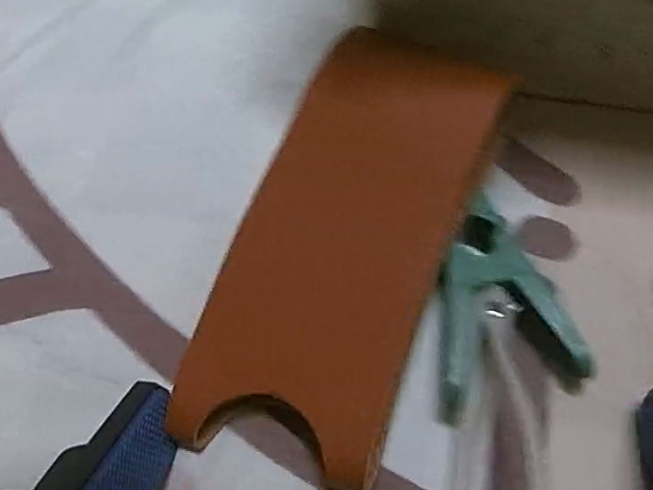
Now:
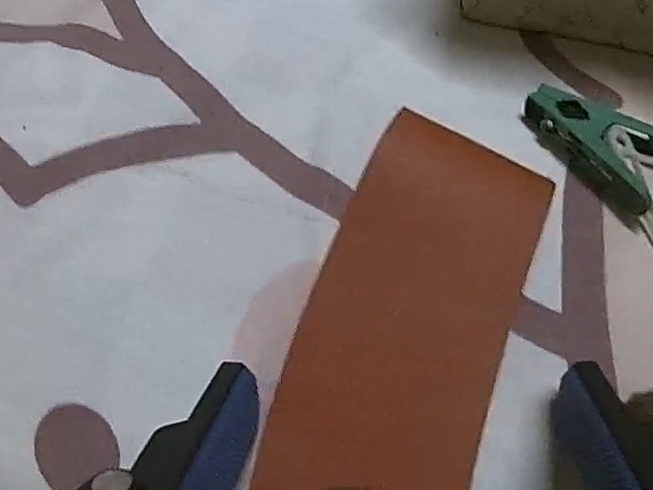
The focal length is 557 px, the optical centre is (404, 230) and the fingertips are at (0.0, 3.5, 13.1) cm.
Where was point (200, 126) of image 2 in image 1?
[51, 273]
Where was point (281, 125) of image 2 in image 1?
[134, 267]
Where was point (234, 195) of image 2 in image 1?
[88, 372]
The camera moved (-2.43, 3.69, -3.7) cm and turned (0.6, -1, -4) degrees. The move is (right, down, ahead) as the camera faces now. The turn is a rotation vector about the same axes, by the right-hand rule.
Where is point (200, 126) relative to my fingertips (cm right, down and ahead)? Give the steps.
Same point in image 1: (51, 273)
Lens distortion: too large to triangulate
Estimated depth ≈ 15.3 cm
Right of the camera ≈ -5.9 cm
Down from the camera ≈ -3.1 cm
From the fingertips = (right, down, depth) − fingertips = (-5.9, -3.1, 15.3) − (0.0, 3.5, 13.1) = (-5.9, -6.6, 2.2) cm
Is that point where the fingertips would close? no
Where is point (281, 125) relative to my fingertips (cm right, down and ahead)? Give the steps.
Same point in image 1: (134, 267)
Lens distortion: too large to triangulate
Estimated depth ≈ 15.6 cm
Right of the camera = (x − centre x) × depth / focal length = (281 − 404) × 15.6 / 557 = -3.4 cm
Down from the camera = (y − centre y) × depth / focal length = (125 − 230) × 15.6 / 557 = -2.9 cm
From the fingertips = (right, down, depth) − fingertips = (-3.4, -2.9, 15.6) − (0.0, 3.5, 13.1) = (-3.4, -6.4, 2.5) cm
Is that point where the fingertips would close? no
